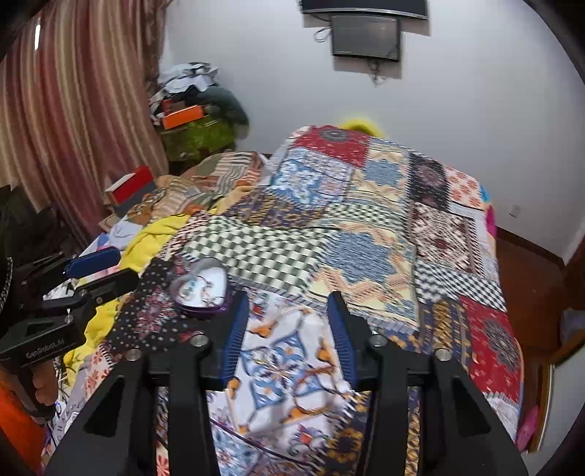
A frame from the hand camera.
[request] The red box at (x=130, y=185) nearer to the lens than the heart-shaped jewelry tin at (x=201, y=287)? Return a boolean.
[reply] False
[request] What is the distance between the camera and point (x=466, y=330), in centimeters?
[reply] ~21.8 centimeters.
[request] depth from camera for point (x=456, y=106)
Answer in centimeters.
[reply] ~83.8 centimeters.
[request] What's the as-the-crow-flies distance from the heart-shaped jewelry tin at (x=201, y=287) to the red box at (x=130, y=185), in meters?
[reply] ~1.024 meters.
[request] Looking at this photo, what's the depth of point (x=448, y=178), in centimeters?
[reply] ~57.0 centimeters.
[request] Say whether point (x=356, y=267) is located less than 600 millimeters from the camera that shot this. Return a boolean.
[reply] True
